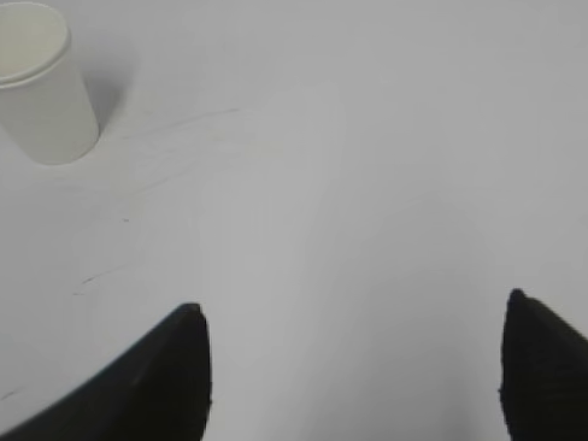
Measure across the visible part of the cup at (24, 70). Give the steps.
Actual span: about 10.5 cm
Endpoints: (4, 4), (52, 164)
Span in pixels = sqrt((52 - 4)^2 + (164 - 4)^2) = 167 px
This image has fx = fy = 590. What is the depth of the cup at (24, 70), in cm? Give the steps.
Distance = focal length * actual span / span in pixels = 590 * 10.5 / 167 = 37.1 cm
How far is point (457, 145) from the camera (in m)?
0.44
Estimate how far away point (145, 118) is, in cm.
44.4
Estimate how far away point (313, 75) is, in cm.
47.8
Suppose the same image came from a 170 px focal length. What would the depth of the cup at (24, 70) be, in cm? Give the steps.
Distance = focal length * actual span / span in pixels = 170 * 10.5 / 167 = 10.7 cm
